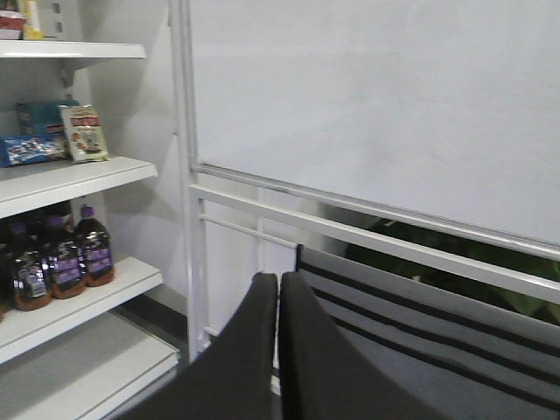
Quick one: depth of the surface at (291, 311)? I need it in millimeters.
93 mm.
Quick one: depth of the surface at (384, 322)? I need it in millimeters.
661 mm.
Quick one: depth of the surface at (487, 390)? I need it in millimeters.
588 mm.
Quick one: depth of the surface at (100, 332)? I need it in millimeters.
1350 mm.
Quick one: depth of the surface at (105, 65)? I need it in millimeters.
1419 mm.
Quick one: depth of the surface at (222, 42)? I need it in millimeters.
719 mm.
